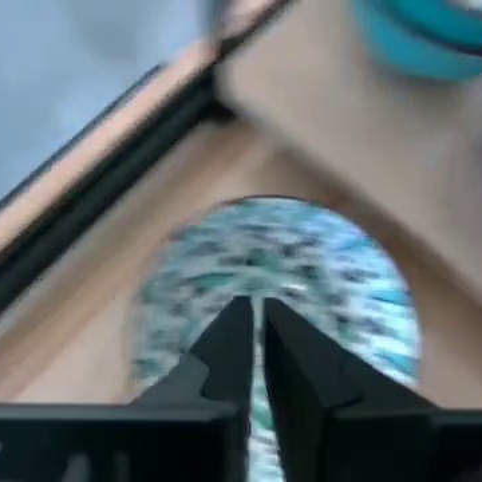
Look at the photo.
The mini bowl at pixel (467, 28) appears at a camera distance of 16.5 cm.
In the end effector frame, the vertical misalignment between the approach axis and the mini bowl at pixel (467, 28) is 7.7 cm up.
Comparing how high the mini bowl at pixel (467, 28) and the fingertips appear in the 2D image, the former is higher.
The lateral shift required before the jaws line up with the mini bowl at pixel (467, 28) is 8.3 cm to the right.
